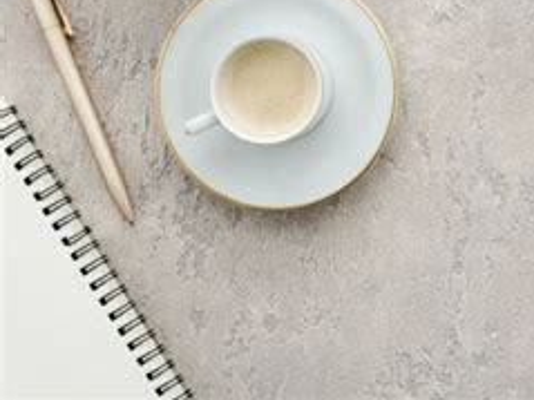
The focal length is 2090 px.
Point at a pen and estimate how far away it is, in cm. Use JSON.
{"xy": [70, 72], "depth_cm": 102.5}
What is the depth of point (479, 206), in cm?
103.7
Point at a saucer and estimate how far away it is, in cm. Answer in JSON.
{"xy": [327, 39], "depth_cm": 101.8}
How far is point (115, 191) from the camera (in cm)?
102.7
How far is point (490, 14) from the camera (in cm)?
103.7
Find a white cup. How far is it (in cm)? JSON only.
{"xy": [267, 92], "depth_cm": 99.9}
